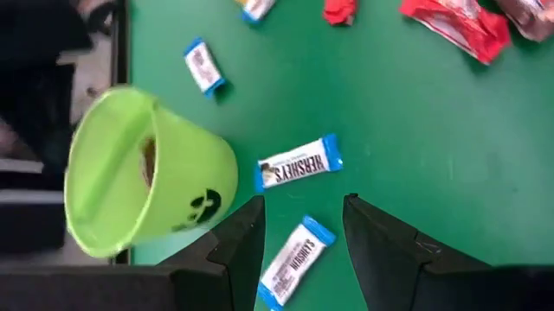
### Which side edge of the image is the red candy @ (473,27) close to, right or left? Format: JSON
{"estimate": "right"}

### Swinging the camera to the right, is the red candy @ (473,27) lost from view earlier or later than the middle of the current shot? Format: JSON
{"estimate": "later"}

